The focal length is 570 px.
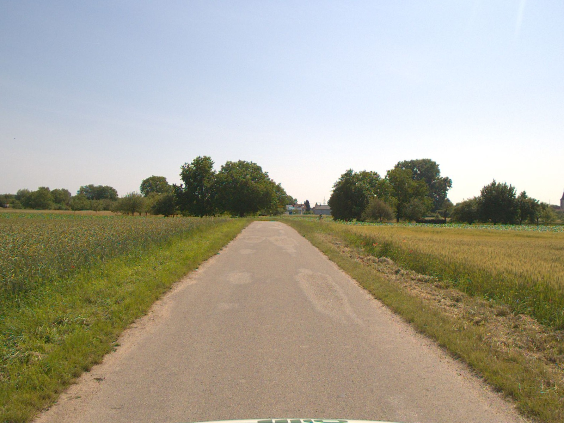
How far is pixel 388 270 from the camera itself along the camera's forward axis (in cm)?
1392

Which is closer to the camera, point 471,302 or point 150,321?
point 150,321

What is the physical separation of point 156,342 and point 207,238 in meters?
18.5

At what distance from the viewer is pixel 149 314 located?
8325mm

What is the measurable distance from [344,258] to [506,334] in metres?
10.2

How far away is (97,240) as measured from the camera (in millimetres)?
13879

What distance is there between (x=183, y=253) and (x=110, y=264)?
19.7 ft

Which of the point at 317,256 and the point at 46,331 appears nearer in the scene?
the point at 46,331

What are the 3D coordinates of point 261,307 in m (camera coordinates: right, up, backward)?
(-0.33, -1.44, -8.95)

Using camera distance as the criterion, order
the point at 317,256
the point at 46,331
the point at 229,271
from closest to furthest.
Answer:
the point at 46,331
the point at 229,271
the point at 317,256

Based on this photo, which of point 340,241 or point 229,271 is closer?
point 229,271

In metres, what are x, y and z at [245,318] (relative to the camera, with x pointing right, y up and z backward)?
(-0.53, -1.46, -8.12)

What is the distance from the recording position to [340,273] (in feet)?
46.5

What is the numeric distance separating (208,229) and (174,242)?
1094 cm

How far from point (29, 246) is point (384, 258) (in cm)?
923

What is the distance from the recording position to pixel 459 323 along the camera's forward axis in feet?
23.9

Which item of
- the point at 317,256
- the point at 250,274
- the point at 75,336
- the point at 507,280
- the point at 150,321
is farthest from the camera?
the point at 317,256

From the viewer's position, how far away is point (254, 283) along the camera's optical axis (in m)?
11.8

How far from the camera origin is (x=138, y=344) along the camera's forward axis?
6.64 m

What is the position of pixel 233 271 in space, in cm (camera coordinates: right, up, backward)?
(-120, -141, -1410)

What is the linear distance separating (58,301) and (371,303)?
4.99 meters

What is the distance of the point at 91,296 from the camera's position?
8861 millimetres

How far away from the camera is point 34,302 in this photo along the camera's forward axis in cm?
781
